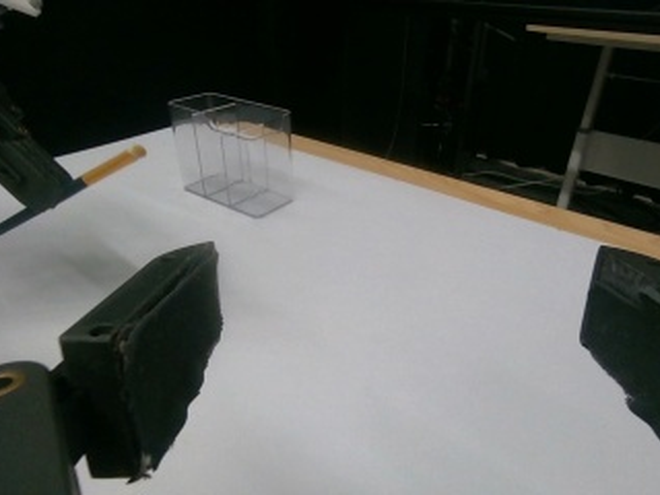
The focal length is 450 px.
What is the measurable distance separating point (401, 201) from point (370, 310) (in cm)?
20.0

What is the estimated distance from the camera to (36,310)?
35.0 centimetres

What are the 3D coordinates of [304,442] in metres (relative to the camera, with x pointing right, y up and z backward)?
(-0.014, -0.109, -0.251)

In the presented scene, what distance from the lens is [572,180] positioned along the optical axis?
158.7cm

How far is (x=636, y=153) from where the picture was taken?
1.464m

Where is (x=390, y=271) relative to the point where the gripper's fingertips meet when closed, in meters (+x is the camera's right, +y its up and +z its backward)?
(0.038, -0.014, -0.280)

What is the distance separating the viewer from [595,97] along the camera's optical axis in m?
1.441

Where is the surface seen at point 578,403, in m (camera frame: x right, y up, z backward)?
(0.154, -0.096, -0.267)

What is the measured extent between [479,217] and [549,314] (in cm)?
16.1

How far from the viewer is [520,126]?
205.5 centimetres

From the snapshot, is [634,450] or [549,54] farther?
[549,54]

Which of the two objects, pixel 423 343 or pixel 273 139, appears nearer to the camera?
pixel 423 343

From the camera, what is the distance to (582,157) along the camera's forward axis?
1.557m

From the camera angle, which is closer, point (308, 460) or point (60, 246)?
point (308, 460)

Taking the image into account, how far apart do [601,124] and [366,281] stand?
1.769m

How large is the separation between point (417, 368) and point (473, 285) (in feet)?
0.363

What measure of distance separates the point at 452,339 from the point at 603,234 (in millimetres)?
282

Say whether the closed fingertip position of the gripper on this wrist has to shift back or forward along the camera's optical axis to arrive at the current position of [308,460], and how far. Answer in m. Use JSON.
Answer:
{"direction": "forward", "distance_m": 0.129}

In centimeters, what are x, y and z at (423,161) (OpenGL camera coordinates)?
(41.0, 37.2, -193.1)

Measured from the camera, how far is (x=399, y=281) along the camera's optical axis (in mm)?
380

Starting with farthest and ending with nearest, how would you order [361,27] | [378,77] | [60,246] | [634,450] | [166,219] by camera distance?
1. [378,77]
2. [361,27]
3. [166,219]
4. [60,246]
5. [634,450]

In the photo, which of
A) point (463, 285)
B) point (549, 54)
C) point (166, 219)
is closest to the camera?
point (463, 285)

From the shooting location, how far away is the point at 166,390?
0.243 feet

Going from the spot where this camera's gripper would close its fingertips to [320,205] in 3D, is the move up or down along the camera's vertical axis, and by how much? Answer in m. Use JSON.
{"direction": "up", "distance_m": 0.053}

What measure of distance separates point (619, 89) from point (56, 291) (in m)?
1.916

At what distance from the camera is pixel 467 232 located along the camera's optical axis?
1.475 feet

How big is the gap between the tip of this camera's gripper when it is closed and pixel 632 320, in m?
0.052
